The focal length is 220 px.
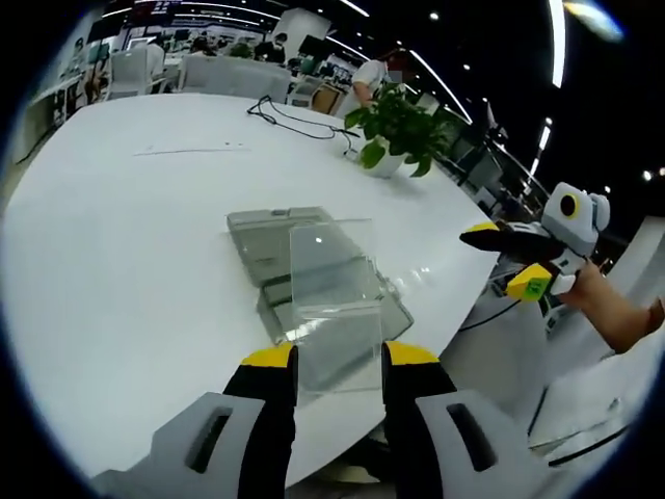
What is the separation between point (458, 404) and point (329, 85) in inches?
207.46

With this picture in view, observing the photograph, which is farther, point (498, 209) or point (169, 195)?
point (498, 209)

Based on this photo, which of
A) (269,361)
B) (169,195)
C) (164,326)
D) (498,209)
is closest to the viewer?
(269,361)

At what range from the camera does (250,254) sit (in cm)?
24.3

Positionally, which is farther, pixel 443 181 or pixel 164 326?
pixel 443 181

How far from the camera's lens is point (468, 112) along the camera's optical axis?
3.711 m

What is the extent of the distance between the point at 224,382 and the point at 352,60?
5.861 m

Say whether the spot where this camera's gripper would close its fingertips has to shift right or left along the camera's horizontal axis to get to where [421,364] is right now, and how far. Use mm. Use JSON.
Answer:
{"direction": "right", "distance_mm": 32}

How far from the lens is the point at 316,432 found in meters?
0.161

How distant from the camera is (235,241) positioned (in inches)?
9.49

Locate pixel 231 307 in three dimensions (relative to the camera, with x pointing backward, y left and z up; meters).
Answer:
(-0.217, 0.118, -0.065)

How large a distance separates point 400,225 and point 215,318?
464 millimetres

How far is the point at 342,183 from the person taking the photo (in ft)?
1.772

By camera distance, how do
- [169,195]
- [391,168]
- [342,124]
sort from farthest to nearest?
[342,124] → [391,168] → [169,195]

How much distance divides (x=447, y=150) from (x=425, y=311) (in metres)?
0.544

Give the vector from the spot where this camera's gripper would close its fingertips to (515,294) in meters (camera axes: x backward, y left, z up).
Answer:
(-0.006, -0.131, 0.024)

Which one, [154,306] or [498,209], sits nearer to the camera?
[154,306]

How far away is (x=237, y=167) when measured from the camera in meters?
0.392

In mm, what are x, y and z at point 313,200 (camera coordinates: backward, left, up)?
(-429, 48, 97)

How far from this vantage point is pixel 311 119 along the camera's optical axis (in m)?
0.905

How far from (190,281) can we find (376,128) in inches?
24.41

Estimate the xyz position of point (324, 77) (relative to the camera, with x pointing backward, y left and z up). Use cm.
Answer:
(-389.5, 28.5, 391.9)

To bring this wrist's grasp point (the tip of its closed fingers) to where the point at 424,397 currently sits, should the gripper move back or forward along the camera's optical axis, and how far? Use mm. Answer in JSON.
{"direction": "back", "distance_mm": 61}

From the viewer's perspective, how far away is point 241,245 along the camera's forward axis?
244mm

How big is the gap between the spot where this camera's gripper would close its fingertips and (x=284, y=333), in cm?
8.9

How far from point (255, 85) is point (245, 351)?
1.208m

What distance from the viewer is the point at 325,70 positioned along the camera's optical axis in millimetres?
3812
